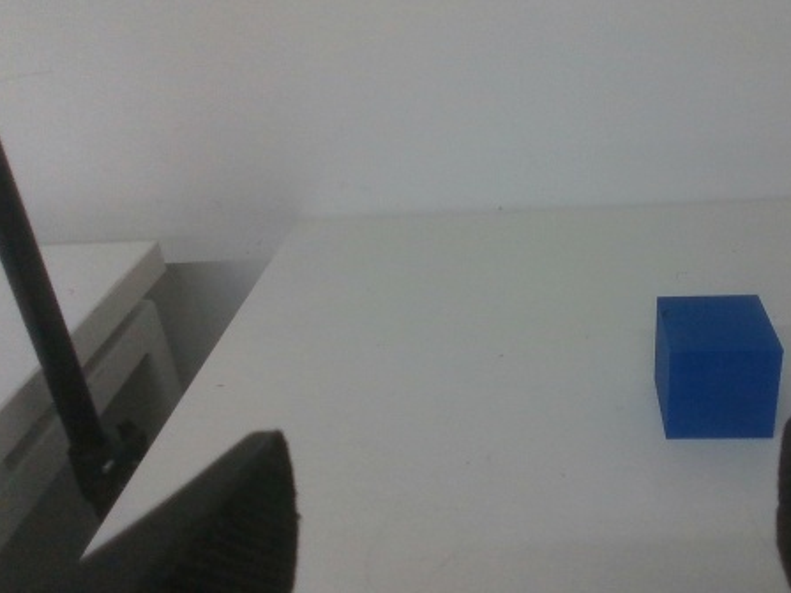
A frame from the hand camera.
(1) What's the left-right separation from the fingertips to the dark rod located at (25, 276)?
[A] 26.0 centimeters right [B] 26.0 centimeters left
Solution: B
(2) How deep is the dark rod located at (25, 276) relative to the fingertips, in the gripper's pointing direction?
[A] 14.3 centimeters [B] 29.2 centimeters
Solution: B
